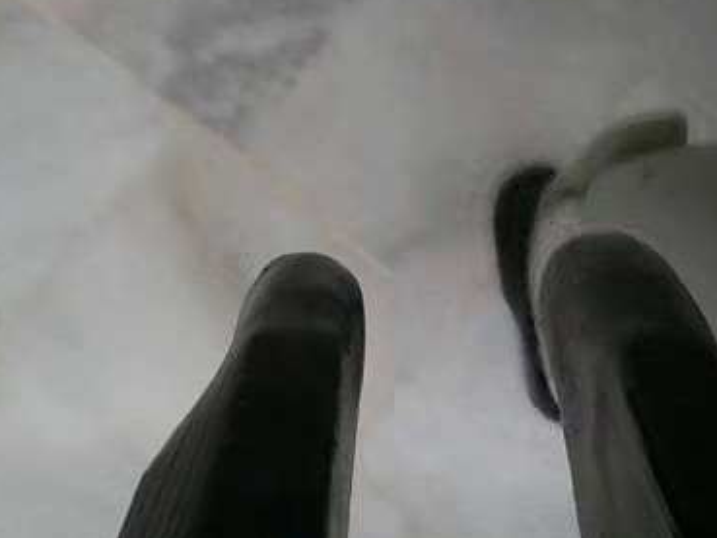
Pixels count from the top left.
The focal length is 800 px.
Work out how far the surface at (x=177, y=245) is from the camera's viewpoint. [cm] 64.5 cm.
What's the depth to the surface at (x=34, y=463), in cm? 69.1 cm.
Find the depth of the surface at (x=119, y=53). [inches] 24.7 in.
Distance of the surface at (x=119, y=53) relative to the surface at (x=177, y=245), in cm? 15.8 cm.
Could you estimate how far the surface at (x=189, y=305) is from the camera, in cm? 65.1 cm.
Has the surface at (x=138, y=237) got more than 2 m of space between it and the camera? Nope.
